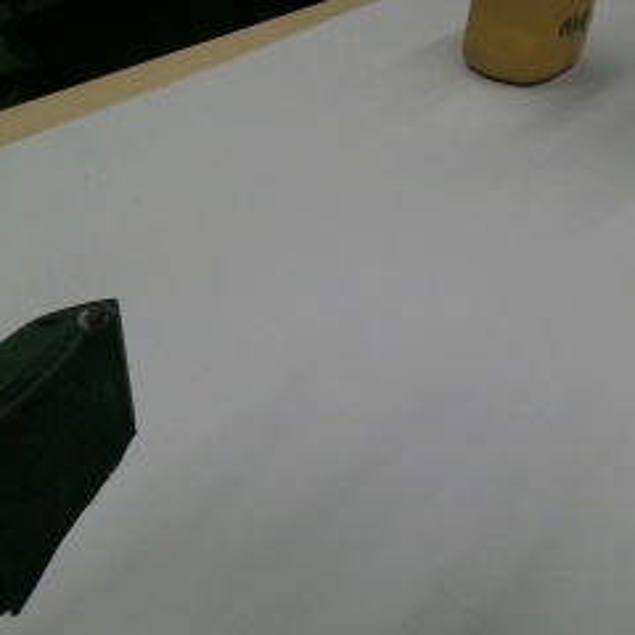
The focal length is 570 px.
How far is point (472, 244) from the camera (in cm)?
25.1
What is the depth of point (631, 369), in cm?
19.9
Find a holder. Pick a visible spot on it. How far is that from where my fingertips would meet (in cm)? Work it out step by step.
Where the fingertips would meet: pixel (422, 350), depth ≈ 11.2 cm
Holder: pixel (525, 41), depth ≈ 33.9 cm
Ahead = object depth - fingertip depth = 33.9 - 11.2 = 22.7 cm
Right of the fingertips ≈ 8.3 cm
Down from the fingertips ≈ -17.1 cm
Distance = √(ahead² + right² + down²) = √(22.7² + 8.3² + (-17.1)²) = 29.6 cm
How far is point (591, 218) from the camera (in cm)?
26.3
